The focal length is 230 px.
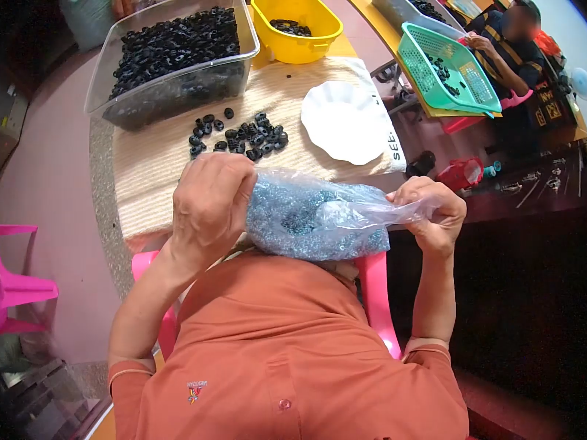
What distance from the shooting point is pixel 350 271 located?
0.437 metres

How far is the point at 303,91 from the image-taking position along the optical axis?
1.382 ft

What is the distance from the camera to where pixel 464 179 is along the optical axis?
854 millimetres

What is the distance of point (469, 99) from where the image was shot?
0.532 m

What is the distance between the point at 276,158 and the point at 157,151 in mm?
230

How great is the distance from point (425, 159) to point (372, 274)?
889 millimetres

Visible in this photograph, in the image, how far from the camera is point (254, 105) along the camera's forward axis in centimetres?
39.1

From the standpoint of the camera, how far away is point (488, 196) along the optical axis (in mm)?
974

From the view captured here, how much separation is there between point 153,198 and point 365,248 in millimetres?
386

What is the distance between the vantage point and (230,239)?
0.759 ft

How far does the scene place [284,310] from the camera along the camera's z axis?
0.256 metres

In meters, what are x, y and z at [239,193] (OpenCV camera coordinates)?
(-0.055, -0.027, 0.225)

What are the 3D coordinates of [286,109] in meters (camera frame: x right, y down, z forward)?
(-0.016, -0.219, 0.409)

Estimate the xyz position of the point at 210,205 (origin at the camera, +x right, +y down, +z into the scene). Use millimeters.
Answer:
(-75, -13, 193)

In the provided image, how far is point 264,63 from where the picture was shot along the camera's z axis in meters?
0.402
